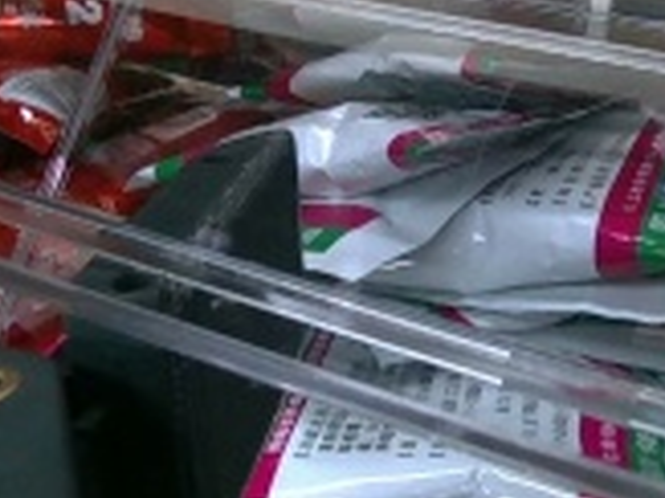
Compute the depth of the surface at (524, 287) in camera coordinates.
14.4 centimetres
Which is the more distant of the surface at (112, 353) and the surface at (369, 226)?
the surface at (369, 226)
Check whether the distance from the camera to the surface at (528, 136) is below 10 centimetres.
no
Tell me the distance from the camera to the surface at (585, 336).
14.2 centimetres
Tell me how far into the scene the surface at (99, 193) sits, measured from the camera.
17.8 centimetres
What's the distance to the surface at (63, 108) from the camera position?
16.9 centimetres
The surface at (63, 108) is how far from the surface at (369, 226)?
6.2 centimetres
